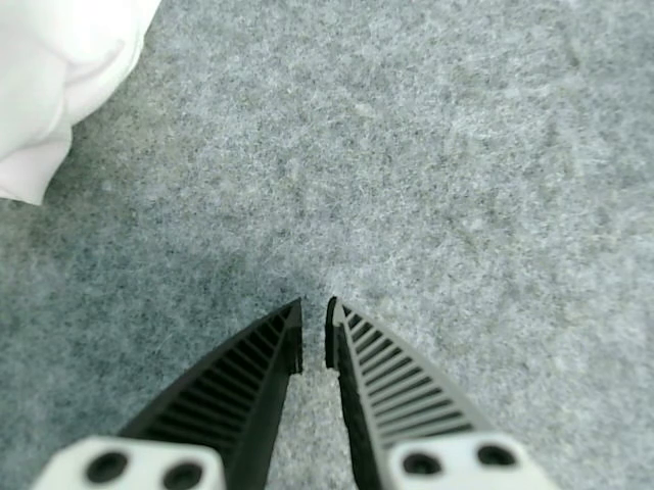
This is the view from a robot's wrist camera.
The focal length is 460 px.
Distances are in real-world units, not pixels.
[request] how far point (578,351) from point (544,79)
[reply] About 8.6 cm.
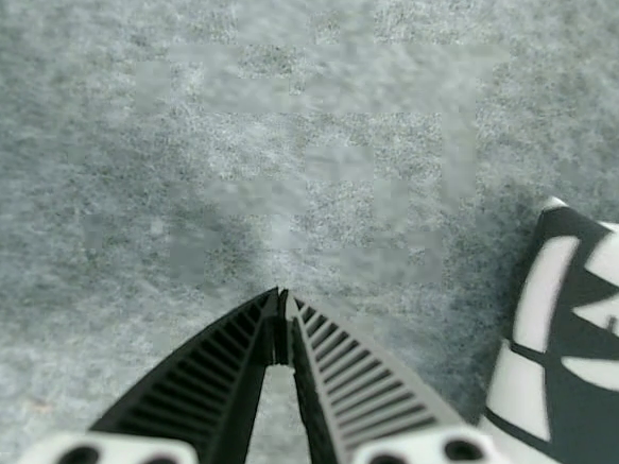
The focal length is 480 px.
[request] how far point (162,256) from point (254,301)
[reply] About 2.8 cm.
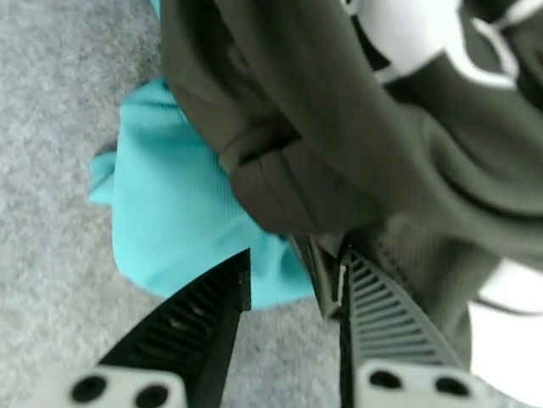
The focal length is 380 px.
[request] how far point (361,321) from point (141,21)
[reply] About 13.7 cm.
